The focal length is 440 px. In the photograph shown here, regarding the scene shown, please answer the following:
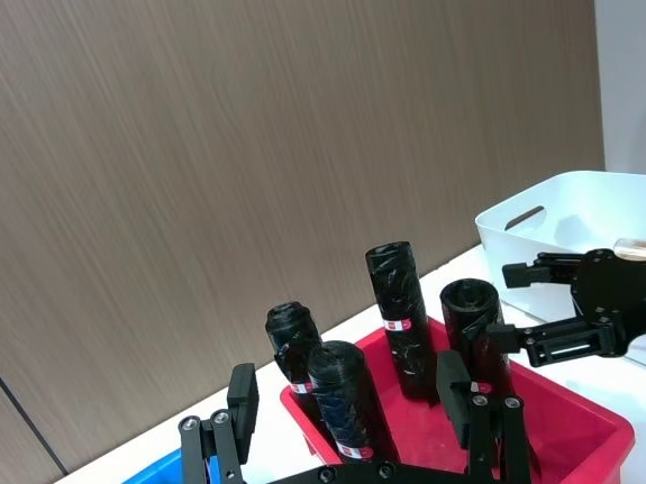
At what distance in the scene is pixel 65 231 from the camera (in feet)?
1.560

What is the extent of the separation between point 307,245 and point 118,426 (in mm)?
322

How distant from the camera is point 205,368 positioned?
1.897 feet

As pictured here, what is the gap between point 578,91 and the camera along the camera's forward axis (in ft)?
2.537

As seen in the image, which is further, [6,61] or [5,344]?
[5,344]

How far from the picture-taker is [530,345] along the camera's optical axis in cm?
26.3

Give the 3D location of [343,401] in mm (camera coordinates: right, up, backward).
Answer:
(14, -106, -299)

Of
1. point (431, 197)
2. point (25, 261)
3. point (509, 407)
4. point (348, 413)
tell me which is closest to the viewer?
point (509, 407)

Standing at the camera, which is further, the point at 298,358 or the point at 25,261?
the point at 25,261

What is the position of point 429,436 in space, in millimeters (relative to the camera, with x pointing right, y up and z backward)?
(101, -183, -421)

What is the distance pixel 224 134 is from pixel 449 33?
367 millimetres

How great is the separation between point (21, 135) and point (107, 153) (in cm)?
7.8

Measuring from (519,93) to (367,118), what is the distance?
0.294 meters

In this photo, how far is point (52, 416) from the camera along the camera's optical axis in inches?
20.04

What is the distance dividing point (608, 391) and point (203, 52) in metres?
0.544

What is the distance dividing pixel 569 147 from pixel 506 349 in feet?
2.149

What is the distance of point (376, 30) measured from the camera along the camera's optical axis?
0.582 meters

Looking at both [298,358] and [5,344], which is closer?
[298,358]

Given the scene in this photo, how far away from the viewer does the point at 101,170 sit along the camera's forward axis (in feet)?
1.566

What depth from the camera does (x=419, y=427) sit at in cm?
43.5

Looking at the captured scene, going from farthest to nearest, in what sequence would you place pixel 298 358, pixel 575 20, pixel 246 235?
1. pixel 575 20
2. pixel 246 235
3. pixel 298 358

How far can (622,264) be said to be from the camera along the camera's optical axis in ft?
0.938

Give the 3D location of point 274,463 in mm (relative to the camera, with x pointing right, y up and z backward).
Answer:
(-49, -226, -459)
